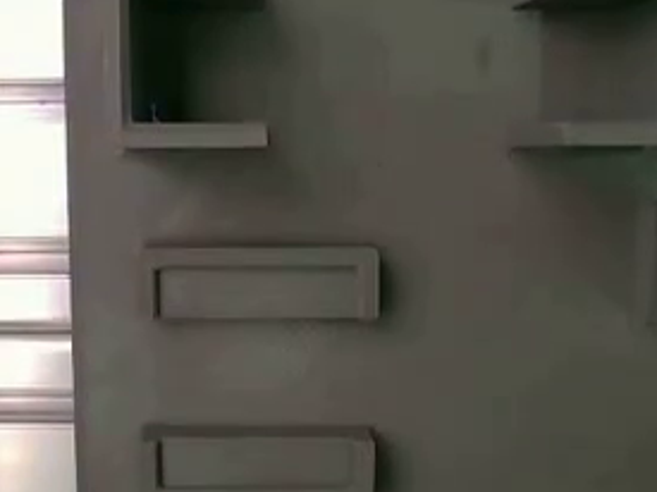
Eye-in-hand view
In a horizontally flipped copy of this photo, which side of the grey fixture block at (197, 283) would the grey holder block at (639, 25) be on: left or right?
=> Left.
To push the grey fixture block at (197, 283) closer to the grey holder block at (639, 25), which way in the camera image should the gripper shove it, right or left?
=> Right.
